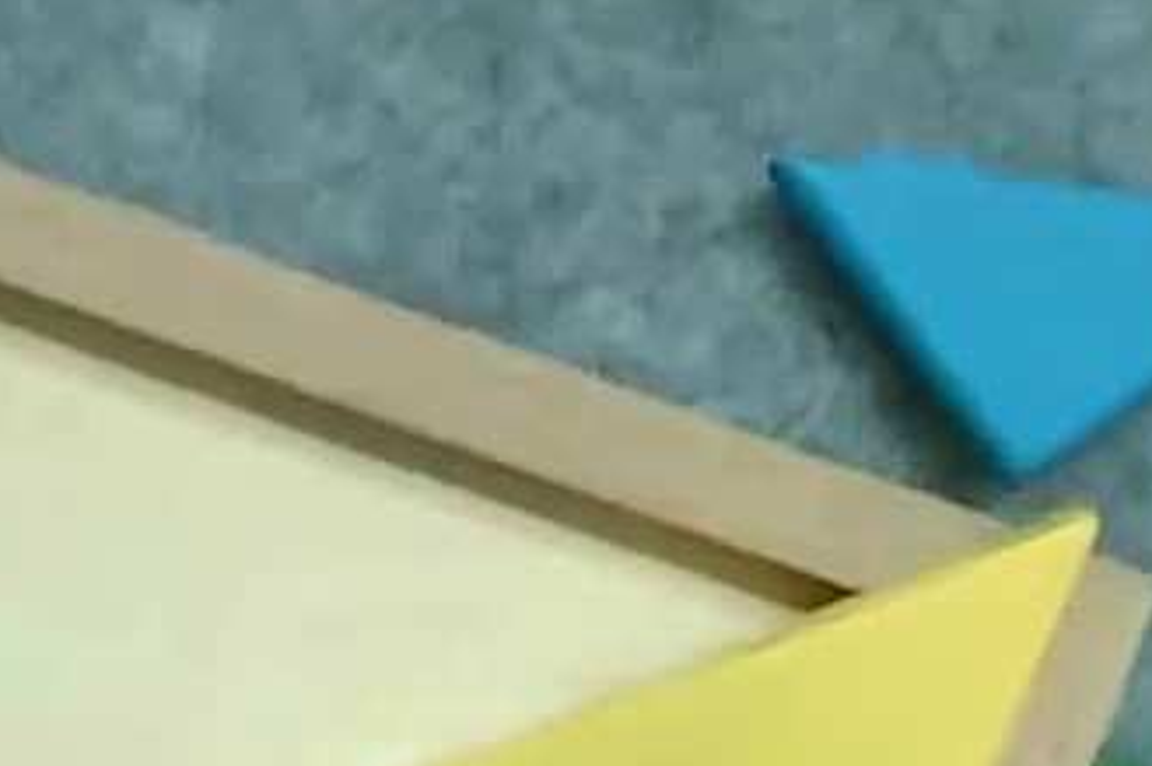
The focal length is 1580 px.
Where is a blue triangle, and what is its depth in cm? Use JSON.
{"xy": [1048, 302], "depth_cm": 12.5}
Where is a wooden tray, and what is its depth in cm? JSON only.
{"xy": [106, 540], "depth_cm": 13.9}
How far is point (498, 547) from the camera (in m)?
0.136
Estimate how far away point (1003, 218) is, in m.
0.126
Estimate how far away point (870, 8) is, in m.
0.136
